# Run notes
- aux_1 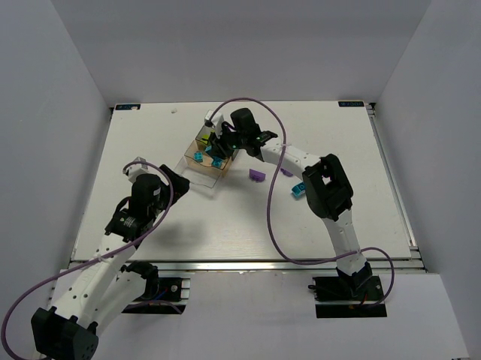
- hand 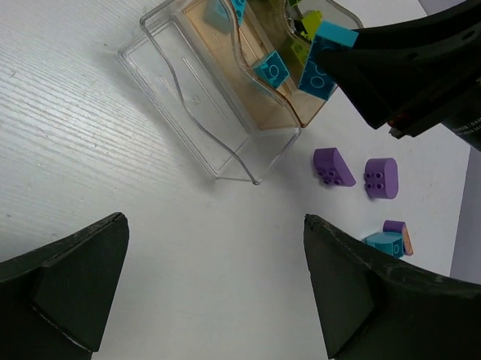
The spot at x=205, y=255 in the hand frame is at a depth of 0.33 m.
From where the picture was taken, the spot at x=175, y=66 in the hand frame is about 0.31 m away.
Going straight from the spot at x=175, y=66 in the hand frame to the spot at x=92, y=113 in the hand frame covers 0.09 m.
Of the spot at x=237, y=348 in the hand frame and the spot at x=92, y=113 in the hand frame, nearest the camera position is the spot at x=92, y=113 in the hand frame.
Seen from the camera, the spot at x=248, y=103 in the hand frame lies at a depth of 0.36 m.
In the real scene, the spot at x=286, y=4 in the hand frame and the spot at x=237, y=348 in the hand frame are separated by 0.37 m, point to point.
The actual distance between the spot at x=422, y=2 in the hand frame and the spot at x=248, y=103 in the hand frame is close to 0.48 m.
